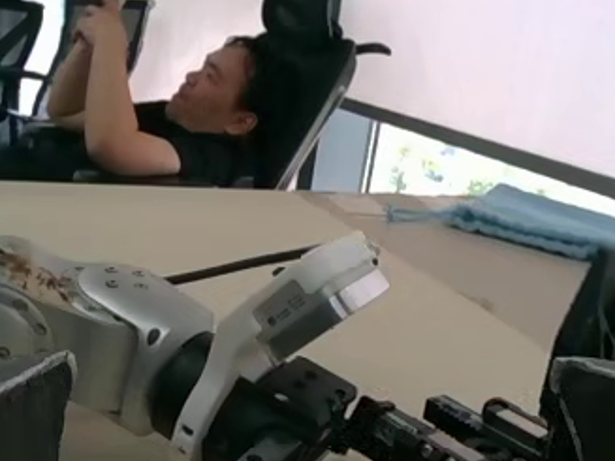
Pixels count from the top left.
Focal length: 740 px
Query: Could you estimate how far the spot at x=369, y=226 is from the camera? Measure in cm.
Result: 76.5 centimeters.
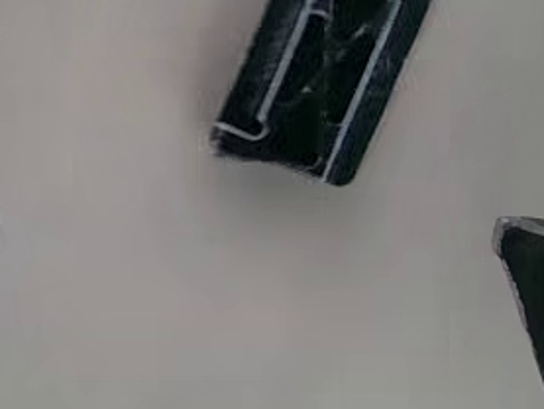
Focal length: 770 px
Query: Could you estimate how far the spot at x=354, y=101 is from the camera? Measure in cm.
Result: 14.6 centimeters.
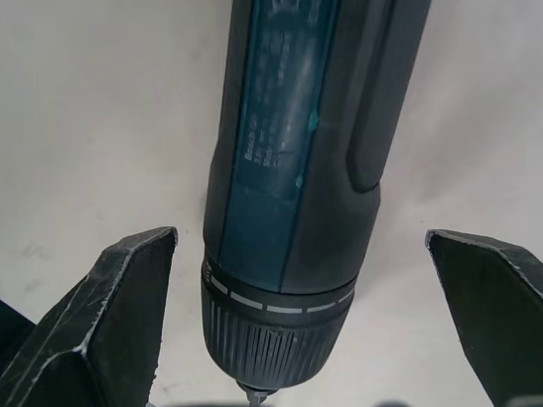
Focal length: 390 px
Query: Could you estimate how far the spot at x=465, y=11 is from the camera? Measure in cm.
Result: 8.2 centimeters.
